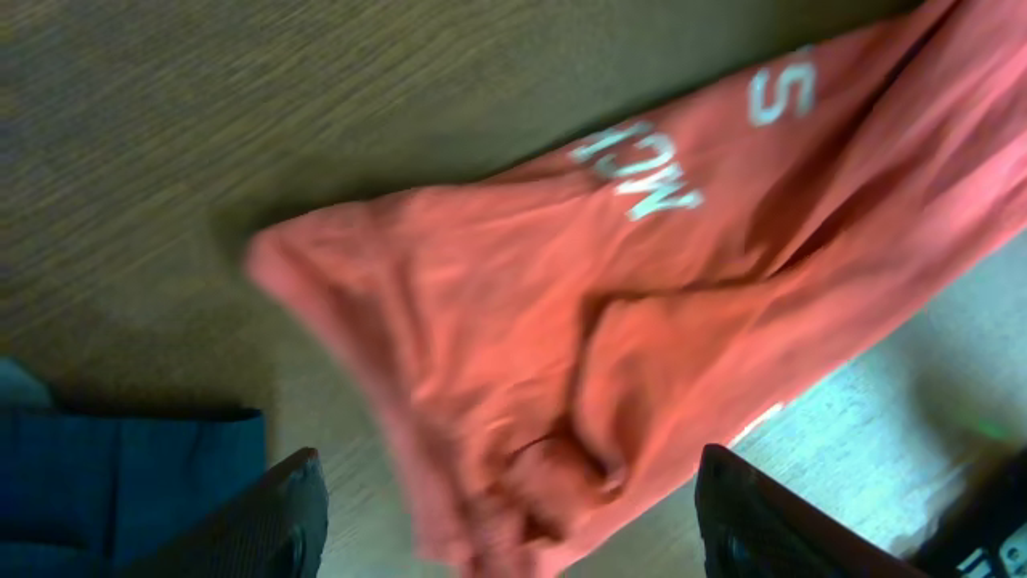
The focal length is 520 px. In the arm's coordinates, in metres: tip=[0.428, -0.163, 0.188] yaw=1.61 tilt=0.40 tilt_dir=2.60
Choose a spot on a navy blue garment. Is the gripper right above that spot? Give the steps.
Navy blue garment: at (113, 482)
Going straight down, the gripper lands at: (439, 319)
Offset right in the picture ~ -0.142 m
Offset up in the picture ~ -0.066 m
Picture right, in the arm's axes = (cos(yaw), sin(yaw)) = (cos(1.61), sin(1.61)) = (-0.039, 0.999)
Picture up, in the arm's axes = (-sin(yaw), cos(yaw)) = (-0.999, -0.039)
Move = offset right * picture right + offset up * picture up = -0.142 * (-0.039, 0.999) + (-0.066) * (-0.999, -0.039) = (0.071, -0.139) m
Target = tip + move = (0.428, -0.163) + (0.071, -0.139) = (0.499, -0.302) m
Distance to move = sqrt(0.071**2 + (-0.139)**2) = 0.156 m
Lined up (within 0.02 m)? 0.156 >= 0.02, so no
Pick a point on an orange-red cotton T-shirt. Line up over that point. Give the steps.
Orange-red cotton T-shirt: at (572, 312)
Going straight down, the gripper lands at: (439, 319)
Offset right in the picture ~ 0.071 m
Offset up in the picture ~ -0.002 m
Picture right, in the arm's axes = (cos(yaw), sin(yaw)) = (cos(1.61), sin(1.61)) = (-0.039, 0.999)
Picture up, in the arm's axes = (-sin(yaw), cos(yaw)) = (-0.999, -0.039)
Move = offset right * picture right + offset up * picture up = 0.071 * (-0.039, 0.999) + (-0.002) * (-0.999, -0.039) = (-0.001, 0.071) m
Target = tip + move = (0.428, -0.163) + (-0.001, 0.071) = (0.427, -0.092) m
Distance to move = sqrt((-0.001)**2 + 0.071**2) = 0.071 m
Lined up already (within 0.02 m)? 0.071 >= 0.02, so no
